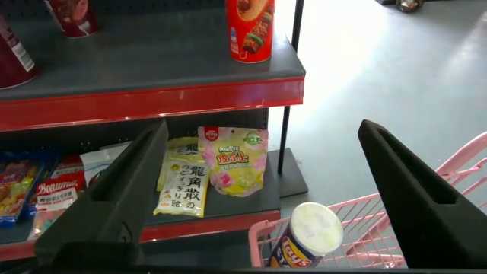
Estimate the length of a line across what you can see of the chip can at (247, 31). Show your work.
True span: about 6.1 cm
Opposite edges: (228, 31), (272, 31)
Span in the image = 272 - 228 = 44 px
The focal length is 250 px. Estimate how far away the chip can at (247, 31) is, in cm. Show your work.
Distance from the camera = focal length * true span / span in the image = 250 * 6.1 / 44 = 34.7 cm
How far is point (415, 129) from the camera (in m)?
1.70
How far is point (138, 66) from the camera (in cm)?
37.4
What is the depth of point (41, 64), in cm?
38.6
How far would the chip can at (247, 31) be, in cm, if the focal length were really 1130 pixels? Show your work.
Distance from the camera = focal length * true span / span in the image = 1130 * 6.1 / 44 = 156.7 cm
